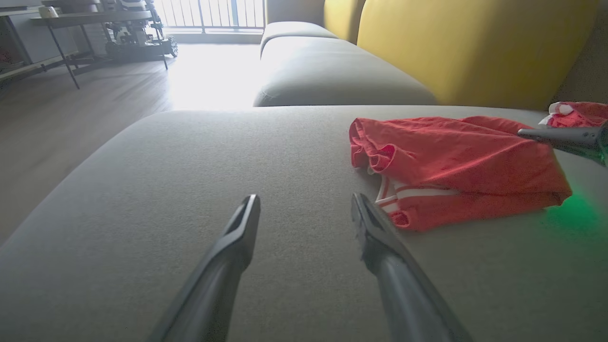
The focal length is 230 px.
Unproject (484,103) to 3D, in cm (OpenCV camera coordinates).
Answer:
(53.7, -17.8, 66.7)

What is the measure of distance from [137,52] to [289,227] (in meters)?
2.83

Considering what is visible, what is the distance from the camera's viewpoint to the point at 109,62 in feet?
7.19

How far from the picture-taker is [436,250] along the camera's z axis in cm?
20.8

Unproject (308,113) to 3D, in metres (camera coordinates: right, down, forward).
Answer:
(0.011, -0.093, 0.434)

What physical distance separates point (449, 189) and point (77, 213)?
1.291 ft

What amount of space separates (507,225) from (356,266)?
0.17 meters

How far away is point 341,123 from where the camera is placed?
0.39m

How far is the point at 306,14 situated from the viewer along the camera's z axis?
92.57 inches

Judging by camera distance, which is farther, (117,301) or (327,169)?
(327,169)

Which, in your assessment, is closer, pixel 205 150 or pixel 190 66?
pixel 205 150

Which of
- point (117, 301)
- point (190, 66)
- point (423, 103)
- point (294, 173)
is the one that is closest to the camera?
point (117, 301)

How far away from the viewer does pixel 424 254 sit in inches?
8.06

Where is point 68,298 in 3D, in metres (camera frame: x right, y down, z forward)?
(-0.183, 0.106, 0.169)

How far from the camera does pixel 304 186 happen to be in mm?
264

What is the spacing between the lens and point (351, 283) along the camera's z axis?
0.611 ft

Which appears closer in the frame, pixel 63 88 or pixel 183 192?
pixel 183 192

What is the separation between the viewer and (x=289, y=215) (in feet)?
0.76

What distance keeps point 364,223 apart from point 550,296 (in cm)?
23.2

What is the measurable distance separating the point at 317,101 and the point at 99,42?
273.3 cm

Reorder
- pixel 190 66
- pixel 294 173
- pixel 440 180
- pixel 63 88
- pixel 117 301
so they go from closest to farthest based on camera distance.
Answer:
pixel 117 301 → pixel 440 180 → pixel 294 173 → pixel 63 88 → pixel 190 66

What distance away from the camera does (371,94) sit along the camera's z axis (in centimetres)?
68.1
